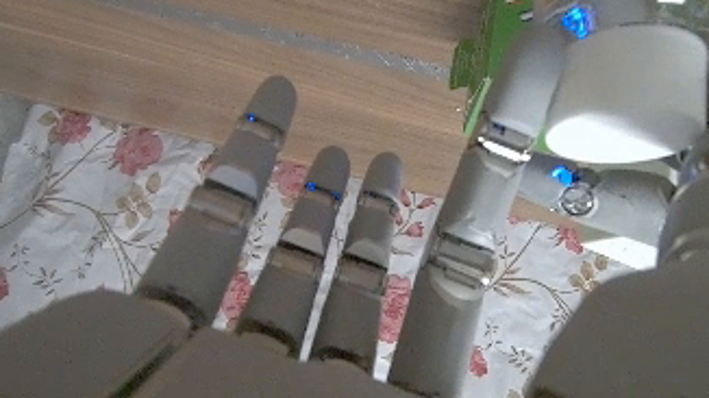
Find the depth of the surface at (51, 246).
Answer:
59.4 centimeters
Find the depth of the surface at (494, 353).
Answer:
57.7 centimeters
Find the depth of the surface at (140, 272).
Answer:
59.9 centimeters
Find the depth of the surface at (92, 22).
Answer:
43.9 centimeters
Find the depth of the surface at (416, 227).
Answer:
61.3 centimeters
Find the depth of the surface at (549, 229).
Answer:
61.4 centimeters
